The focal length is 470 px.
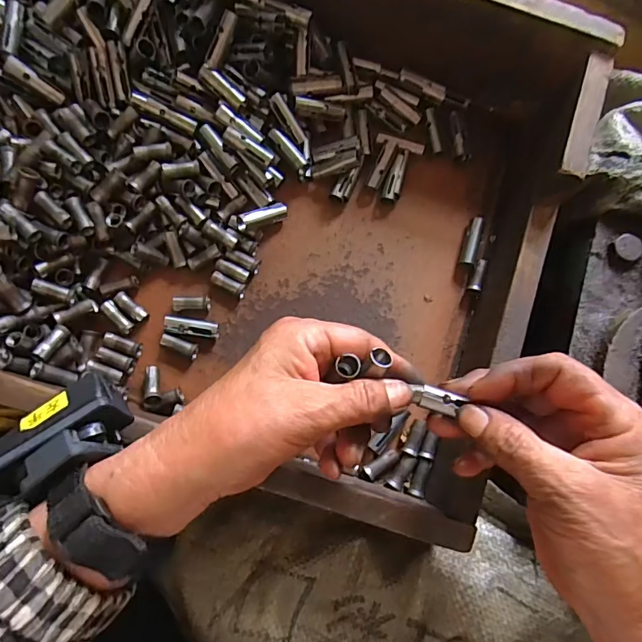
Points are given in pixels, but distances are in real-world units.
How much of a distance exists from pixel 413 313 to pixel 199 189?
17.7 cm

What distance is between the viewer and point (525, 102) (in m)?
0.36

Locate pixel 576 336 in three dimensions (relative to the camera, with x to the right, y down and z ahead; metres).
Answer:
(0.172, 0.011, 0.315)

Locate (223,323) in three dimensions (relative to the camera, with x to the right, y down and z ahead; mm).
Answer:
(-70, 2, 333)

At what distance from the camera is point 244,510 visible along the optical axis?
32.6 cm

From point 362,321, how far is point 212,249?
0.386ft

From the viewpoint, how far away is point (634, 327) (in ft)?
0.99

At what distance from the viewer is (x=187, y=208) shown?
1.065 feet

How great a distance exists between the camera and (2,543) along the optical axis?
202 mm

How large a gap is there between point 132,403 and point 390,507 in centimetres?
18.4

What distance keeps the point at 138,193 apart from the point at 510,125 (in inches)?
11.32

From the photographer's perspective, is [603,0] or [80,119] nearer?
[80,119]

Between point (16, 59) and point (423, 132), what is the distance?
0.28 metres

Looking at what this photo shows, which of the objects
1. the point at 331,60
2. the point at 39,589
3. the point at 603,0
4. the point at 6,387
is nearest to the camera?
the point at 39,589

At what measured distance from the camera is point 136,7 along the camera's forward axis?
309mm

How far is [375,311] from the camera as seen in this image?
34.1 cm

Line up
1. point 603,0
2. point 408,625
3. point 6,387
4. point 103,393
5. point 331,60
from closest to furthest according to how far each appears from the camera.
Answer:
point 103,393 → point 6,387 → point 408,625 → point 331,60 → point 603,0

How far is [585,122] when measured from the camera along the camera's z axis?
28.7 centimetres

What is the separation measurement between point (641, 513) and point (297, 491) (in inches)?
6.45

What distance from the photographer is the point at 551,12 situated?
29.3 cm

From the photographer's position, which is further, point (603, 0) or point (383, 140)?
point (603, 0)

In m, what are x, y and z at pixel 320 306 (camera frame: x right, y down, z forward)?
(-0.001, -0.010, 0.339)
